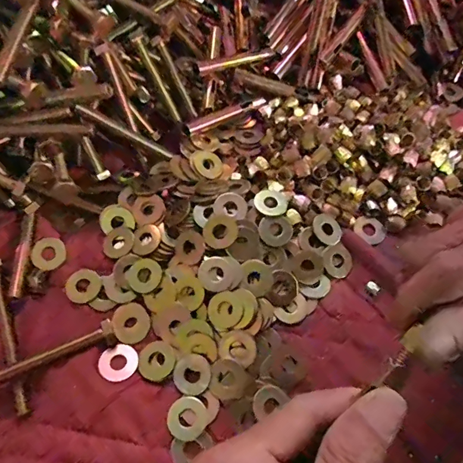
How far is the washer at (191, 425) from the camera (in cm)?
25.3
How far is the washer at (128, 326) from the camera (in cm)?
28.0
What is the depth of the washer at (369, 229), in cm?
32.1
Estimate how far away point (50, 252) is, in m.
0.299
